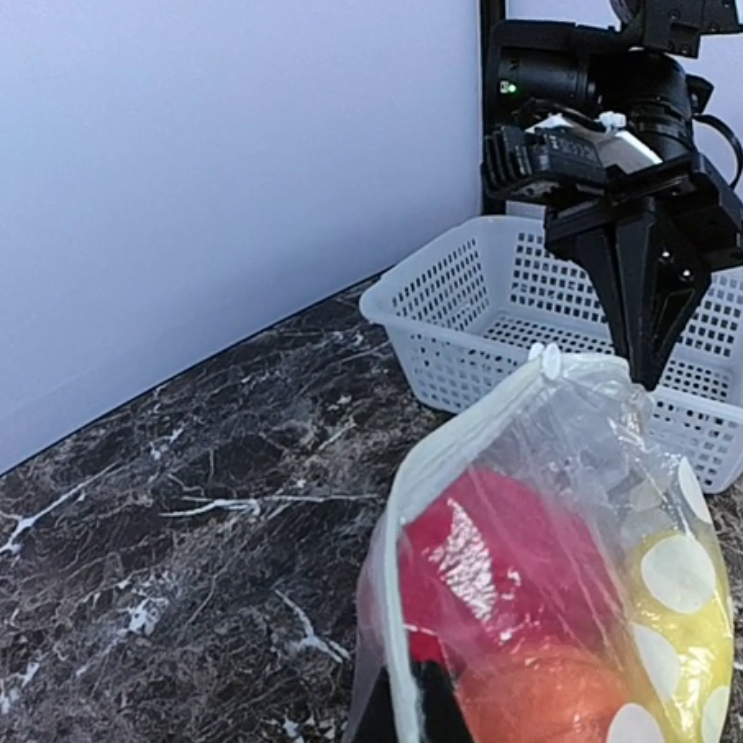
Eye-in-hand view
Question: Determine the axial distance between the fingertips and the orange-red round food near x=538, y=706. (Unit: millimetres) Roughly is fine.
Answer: approx. 16 mm

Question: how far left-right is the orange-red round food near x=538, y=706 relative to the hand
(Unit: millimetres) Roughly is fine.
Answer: right by 32 mm

